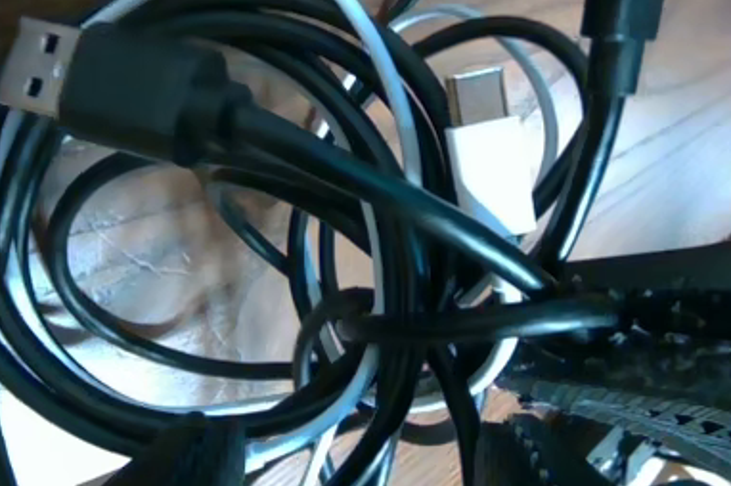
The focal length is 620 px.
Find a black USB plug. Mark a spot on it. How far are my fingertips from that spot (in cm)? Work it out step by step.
Where the fingertips would meet: pixel (355, 450), depth ≈ 9.5 cm
Black USB plug: pixel (48, 62), depth ≈ 9.7 cm
Ahead = object depth − fingertip depth = 9.7 − 9.5 = 0.2 cm
Right of the fingertips ≈ -4.8 cm
Down from the fingertips ≈ -6.0 cm
Total distance = √(ahead² + right² + down²) = √(0.2² + (-4.8)² + (-6.0)²) = 7.7 cm
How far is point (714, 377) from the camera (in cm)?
8.6
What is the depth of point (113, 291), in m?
0.155
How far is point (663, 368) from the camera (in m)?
0.090
